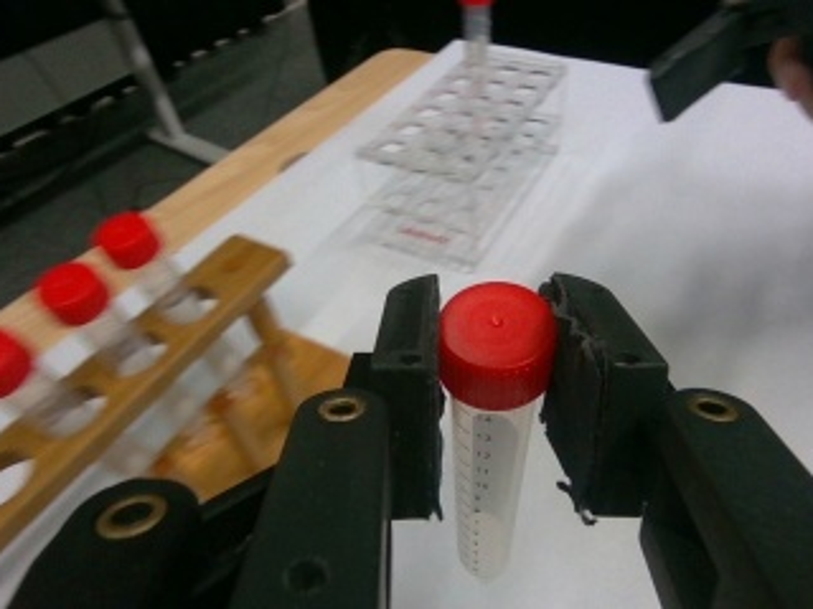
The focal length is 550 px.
(1) Let me know whether the red screw cap at x=72, y=293 exceeds 1 centimeter in width.
A: Yes B: No
Solution: A
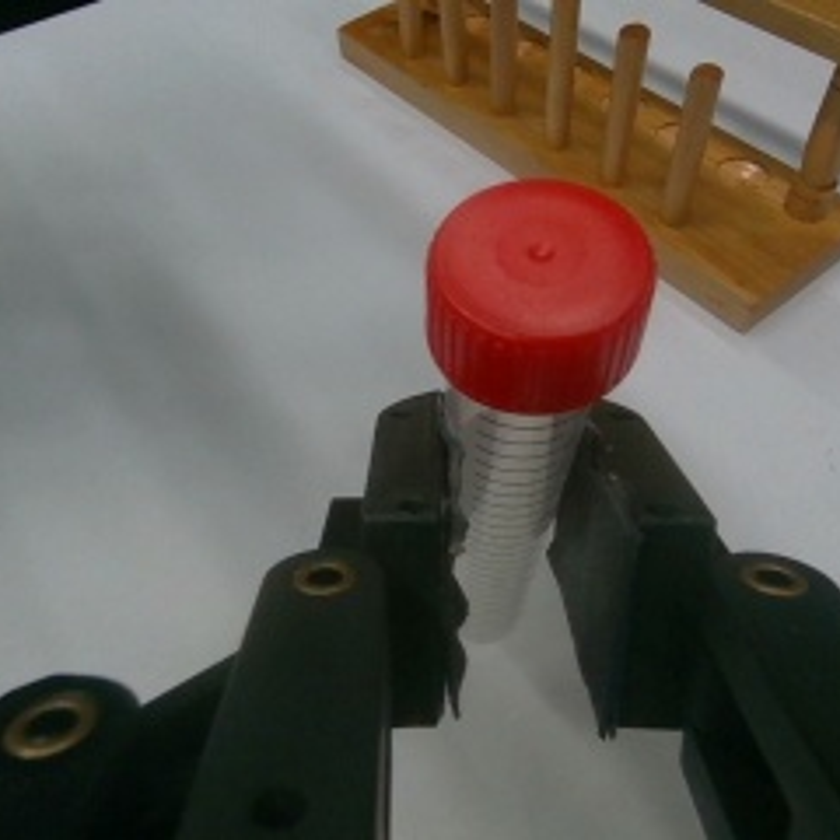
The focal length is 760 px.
(2) Let me know whether the red cap at x=540, y=267 exceeds 3.4 centimeters in width.
A: Yes B: No
Solution: B
